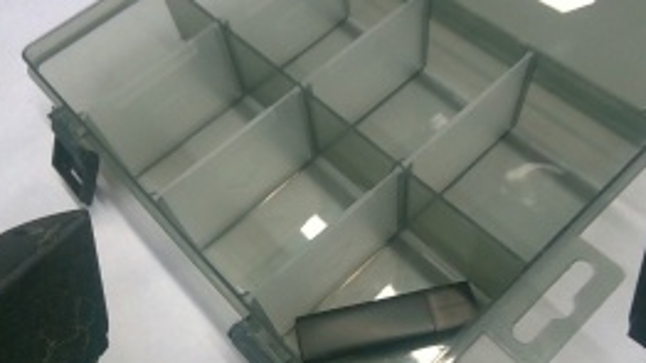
> Width across the small shiny metal stick, please. Reply in plain English.
About 1.7 centimetres across.
> Could you tell me how long the small shiny metal stick is in the real world? Reply in plain English.
Probably 6.0 centimetres.
